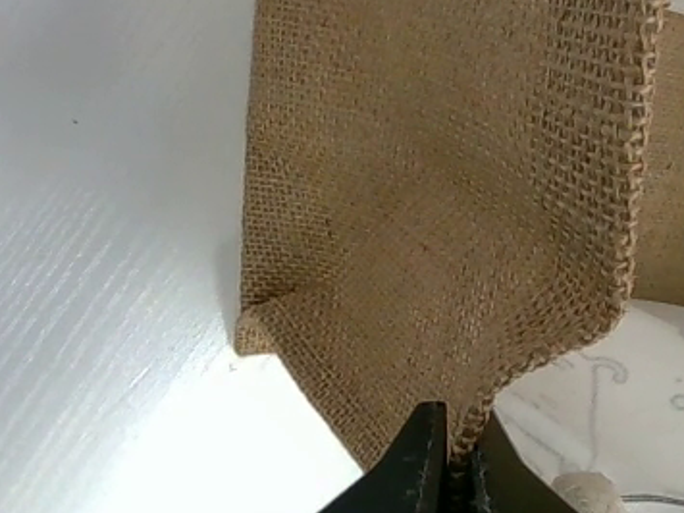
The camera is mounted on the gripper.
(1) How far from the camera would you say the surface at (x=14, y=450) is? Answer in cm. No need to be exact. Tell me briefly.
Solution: Estimated at 24 cm.
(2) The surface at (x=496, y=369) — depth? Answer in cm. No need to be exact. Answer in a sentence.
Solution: It's about 12 cm away.
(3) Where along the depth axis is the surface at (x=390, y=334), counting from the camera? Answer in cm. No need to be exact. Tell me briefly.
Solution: 16 cm, roughly.
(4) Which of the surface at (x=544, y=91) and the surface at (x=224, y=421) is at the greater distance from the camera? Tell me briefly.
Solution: The surface at (x=224, y=421), by depth.
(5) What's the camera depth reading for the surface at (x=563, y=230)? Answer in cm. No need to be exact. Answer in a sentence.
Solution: The depth is 11 cm.
